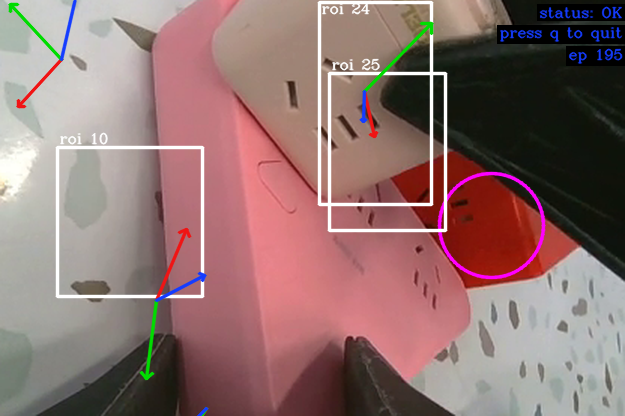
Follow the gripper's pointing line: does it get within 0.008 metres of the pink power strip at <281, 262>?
Nope.
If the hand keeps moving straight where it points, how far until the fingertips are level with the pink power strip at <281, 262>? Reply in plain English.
Something like 0.013 metres.
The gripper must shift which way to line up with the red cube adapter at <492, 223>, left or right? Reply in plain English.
The answer is right.
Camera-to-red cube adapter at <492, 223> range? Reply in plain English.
Maybe 0.215 metres.
